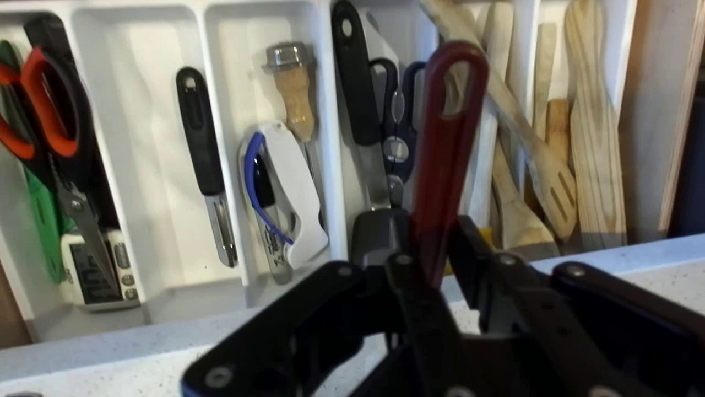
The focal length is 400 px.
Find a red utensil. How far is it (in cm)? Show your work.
Location: (448, 159)
Edges: (417, 160), (467, 165)
Size in the image = sqrt((467 - 417)^2 + (165 - 160)^2) = 50 px
True size: about 1.8 cm
Distance from the camera = focal length * true size / size in the image = 400 * 1.8 / 50 = 14.4 cm
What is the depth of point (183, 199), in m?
0.388
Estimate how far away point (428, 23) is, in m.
0.346
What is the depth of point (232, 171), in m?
0.354
